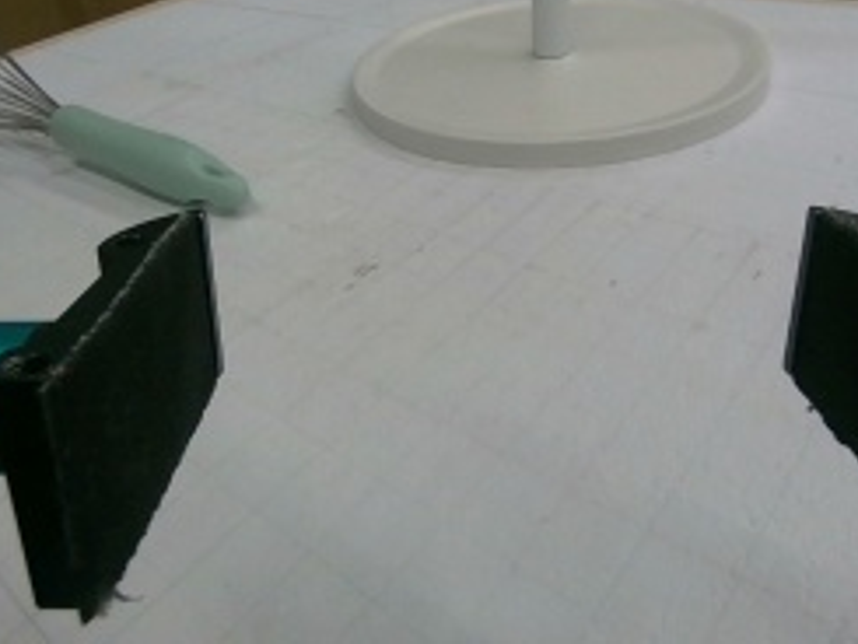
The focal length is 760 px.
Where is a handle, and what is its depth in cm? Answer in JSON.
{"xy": [152, 162], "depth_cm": 31.7}
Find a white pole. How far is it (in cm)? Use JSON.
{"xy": [555, 40], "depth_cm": 38.4}
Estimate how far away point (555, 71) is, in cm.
37.2
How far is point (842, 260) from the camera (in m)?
0.095
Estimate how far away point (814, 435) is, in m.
0.183
